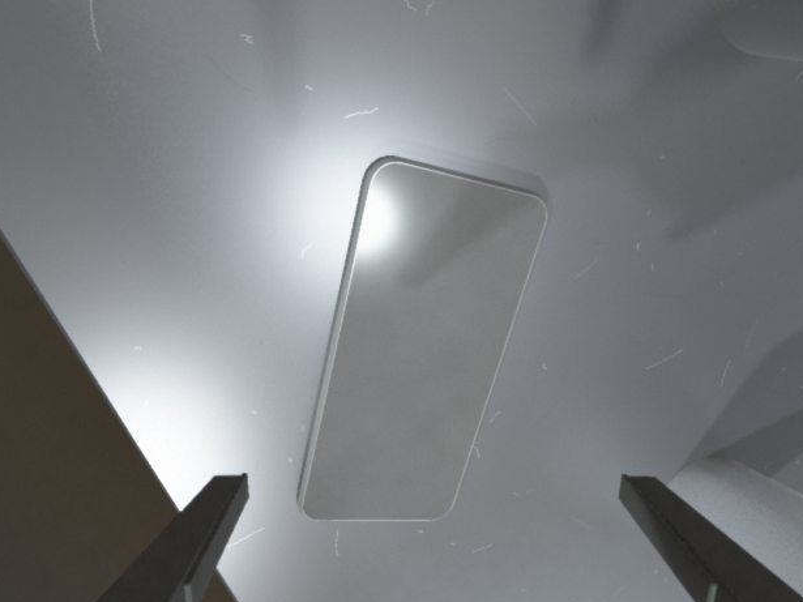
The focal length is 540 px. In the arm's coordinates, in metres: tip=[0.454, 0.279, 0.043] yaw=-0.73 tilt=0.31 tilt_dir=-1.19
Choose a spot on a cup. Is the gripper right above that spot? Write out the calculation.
Cup: at (787, 537)
Going straight down, the gripper lands at: (351, 336)
Gap right in the picture ~ 0.183 m
Gap up in the picture ~ -0.092 m
Picture right, in the arm's axes = (cos(yaw), sin(yaw)) = (cos(-0.73), sin(-0.73)) = (0.745, -0.667)
Picture up, in the arm's axes = (-sin(yaw), cos(yaw)) = (0.667, 0.745)
Move = gap right * picture right + gap up * picture up = 0.183 * (0.745, -0.667) + (-0.092) * (0.667, 0.745) = (0.075, -0.191) m
Goal = tip + move = (0.454, 0.279) + (0.075, -0.191) = (0.529, 0.088) m
Length of the move = sqrt(0.075**2 + (-0.191)**2) = 0.205 m
Lined up (within 0.02 m)? 0.205 >= 0.02, so no
